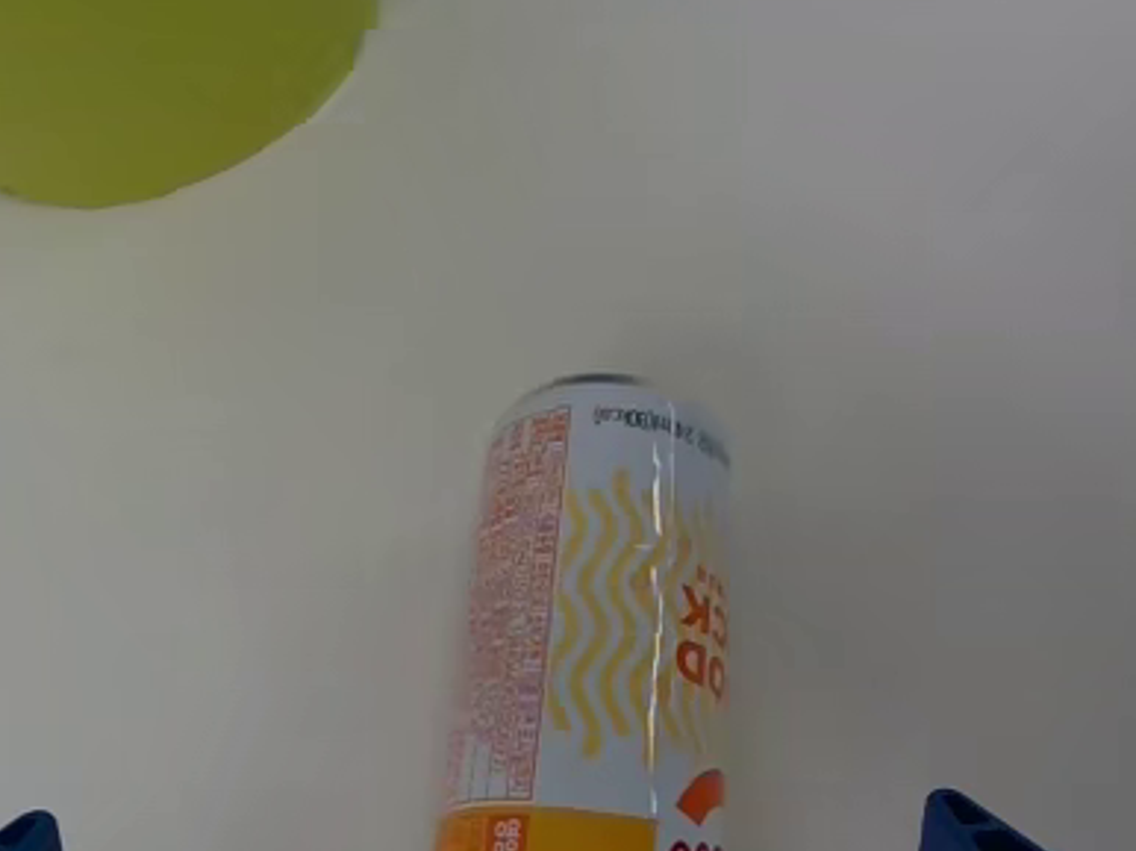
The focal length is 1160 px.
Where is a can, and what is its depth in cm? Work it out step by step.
Pixel: (590, 752)
Opposite edges: (447, 750), (721, 763)
Apparent size = sqrt((721 - 447)**2 + (763 - 750)**2) = 274 px
True size ~ 4.9 cm
Depth = focal length * true size / apparent size = 1160 * 4.9 / 274 = 20.7 cm
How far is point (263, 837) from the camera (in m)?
0.248
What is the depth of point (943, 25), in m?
0.325
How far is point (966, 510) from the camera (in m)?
0.250
